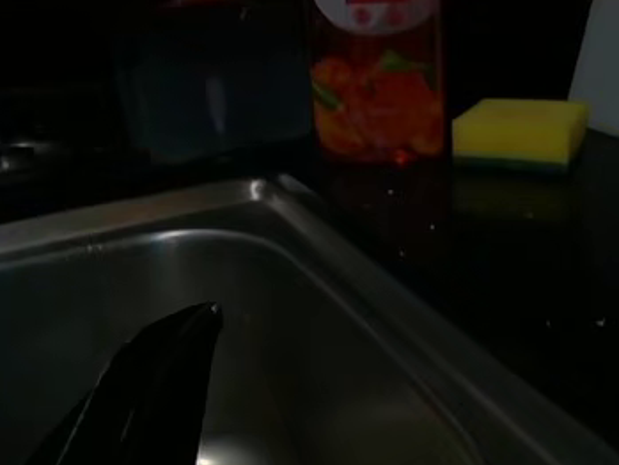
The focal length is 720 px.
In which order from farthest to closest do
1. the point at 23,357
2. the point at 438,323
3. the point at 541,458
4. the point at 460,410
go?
1. the point at 23,357
2. the point at 438,323
3. the point at 460,410
4. the point at 541,458

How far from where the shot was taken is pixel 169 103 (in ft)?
1.623

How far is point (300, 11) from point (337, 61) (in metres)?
0.085

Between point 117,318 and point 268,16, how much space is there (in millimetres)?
226

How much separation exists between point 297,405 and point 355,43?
0.741 feet

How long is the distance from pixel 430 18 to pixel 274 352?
0.751 feet

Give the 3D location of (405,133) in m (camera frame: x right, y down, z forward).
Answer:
(0.061, -0.063, 0.452)

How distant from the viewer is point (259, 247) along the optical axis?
1.492 feet

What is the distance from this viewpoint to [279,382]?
18.59 inches

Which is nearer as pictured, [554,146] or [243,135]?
[554,146]

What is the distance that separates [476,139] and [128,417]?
0.387 meters

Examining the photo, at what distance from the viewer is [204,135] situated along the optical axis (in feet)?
1.675

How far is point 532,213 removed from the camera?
0.380m

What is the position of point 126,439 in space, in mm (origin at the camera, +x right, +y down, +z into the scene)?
(-19, 21, 77)

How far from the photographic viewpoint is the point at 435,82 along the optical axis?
44.4 cm

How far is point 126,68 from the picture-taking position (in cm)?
49.9

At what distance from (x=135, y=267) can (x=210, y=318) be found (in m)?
0.386

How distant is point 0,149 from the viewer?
51.1cm

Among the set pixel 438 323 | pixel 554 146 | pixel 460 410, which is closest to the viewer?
pixel 460 410

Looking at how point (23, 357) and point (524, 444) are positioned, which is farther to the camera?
point (23, 357)

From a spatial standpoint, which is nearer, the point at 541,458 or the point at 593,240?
the point at 541,458

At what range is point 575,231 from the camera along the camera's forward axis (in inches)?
13.93

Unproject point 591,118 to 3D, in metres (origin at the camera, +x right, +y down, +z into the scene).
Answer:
(0.205, -0.084, 0.504)
